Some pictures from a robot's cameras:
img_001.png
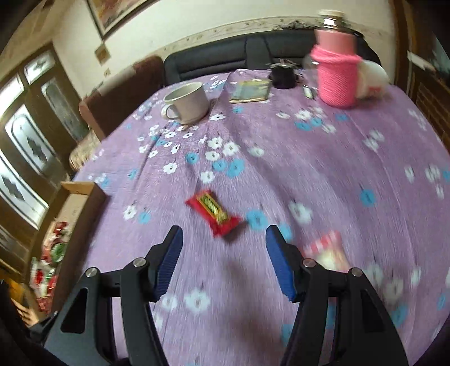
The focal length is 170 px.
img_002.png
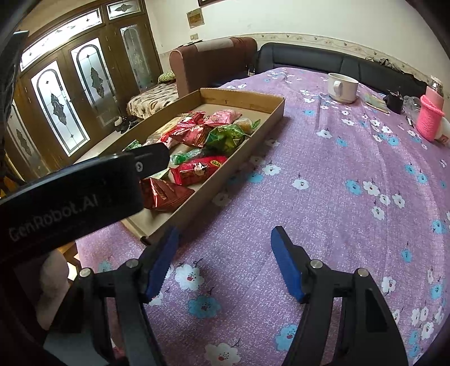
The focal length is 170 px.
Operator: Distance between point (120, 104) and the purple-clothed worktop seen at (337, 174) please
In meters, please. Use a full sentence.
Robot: The distance separating point (120, 104) and the purple-clothed worktop seen at (337, 174) is roughly 3.229m.
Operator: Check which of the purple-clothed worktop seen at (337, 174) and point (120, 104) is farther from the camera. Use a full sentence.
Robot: Of the purple-clothed worktop seen at (337, 174) and point (120, 104), the one sitting further away is point (120, 104).
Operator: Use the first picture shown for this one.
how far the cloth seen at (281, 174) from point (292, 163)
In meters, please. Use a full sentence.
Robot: The Euclidean distance from the cloth seen at (281, 174) to point (292, 163) measures 0.022m.
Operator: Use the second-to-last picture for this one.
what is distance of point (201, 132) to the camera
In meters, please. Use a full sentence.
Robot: Seen from the camera, point (201, 132) lies at a depth of 0.287m.
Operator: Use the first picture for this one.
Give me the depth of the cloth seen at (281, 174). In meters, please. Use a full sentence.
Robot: Seen from the camera, the cloth seen at (281, 174) lies at a depth of 0.185m.
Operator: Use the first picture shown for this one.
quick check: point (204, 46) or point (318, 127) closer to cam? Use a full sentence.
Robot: Measured from the camera, the closer of point (204, 46) and point (318, 127) is point (318, 127).
